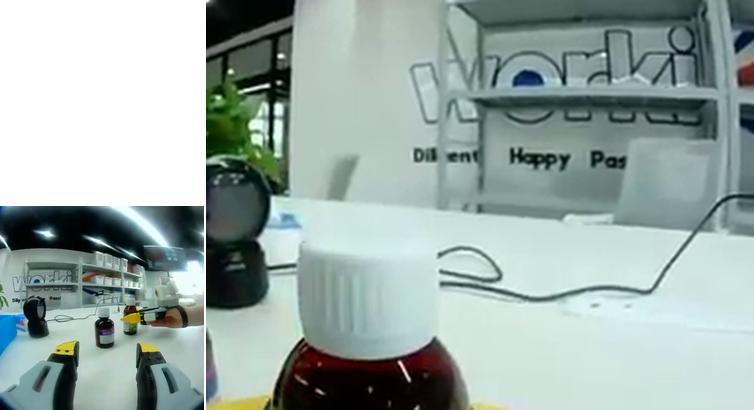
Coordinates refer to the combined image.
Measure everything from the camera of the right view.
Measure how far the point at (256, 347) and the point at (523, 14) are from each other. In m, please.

about 2.501 meters

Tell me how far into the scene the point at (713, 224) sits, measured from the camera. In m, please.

about 1.402 meters

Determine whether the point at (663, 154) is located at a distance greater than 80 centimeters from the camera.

yes

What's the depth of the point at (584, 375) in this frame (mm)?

about 251 millimeters

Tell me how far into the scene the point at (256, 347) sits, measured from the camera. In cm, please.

about 25.0 centimeters

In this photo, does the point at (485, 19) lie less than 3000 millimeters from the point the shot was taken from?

yes

